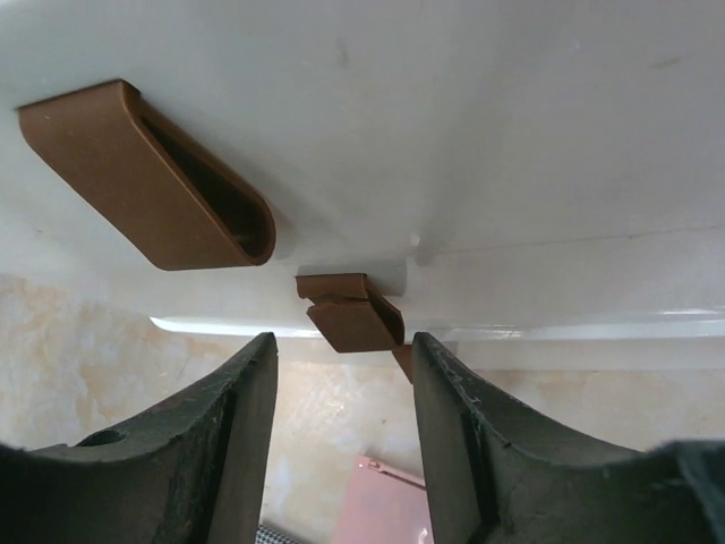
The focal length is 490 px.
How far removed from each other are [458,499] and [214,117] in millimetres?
74

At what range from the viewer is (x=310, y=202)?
8.5 cm

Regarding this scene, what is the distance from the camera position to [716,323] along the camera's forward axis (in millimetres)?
135

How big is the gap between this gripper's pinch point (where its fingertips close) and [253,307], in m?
0.037

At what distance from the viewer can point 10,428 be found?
0.357m

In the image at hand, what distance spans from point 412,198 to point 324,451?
0.686ft

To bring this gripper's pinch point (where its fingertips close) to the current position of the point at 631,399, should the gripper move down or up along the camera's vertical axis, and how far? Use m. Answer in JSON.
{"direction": "down", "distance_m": 0.034}

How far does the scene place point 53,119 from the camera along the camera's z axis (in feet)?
0.199

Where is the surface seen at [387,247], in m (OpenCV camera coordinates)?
(0.005, -0.005, 0.103)

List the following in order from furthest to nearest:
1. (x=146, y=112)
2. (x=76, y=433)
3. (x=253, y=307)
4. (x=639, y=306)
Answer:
(x=76, y=433), (x=253, y=307), (x=639, y=306), (x=146, y=112)

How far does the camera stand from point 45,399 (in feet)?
1.153

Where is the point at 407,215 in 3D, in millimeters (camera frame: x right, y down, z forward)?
(8, -10, 87)

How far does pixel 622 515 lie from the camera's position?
0.136 feet

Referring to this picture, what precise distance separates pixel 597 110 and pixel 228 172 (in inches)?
2.04

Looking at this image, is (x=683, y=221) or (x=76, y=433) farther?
(x=76, y=433)

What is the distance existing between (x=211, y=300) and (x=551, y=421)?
0.383 ft

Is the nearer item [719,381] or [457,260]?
[457,260]

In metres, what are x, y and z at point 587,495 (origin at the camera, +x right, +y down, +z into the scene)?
(0.021, 0.021, 0.046)

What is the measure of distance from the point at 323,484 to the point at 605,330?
0.170 metres

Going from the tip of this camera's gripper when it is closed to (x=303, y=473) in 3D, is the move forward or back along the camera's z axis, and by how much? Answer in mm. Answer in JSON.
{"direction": "forward", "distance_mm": 111}

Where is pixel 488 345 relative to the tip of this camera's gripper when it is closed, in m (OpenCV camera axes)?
(0.068, 0.015, 0.093)

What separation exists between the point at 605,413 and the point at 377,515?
115 millimetres

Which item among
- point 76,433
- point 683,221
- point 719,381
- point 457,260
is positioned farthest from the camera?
point 76,433

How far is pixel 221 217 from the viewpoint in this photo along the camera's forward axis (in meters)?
0.077

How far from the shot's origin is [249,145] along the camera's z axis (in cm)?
6.9

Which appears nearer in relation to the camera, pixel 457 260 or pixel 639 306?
pixel 457 260

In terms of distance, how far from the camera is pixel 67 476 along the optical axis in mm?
42
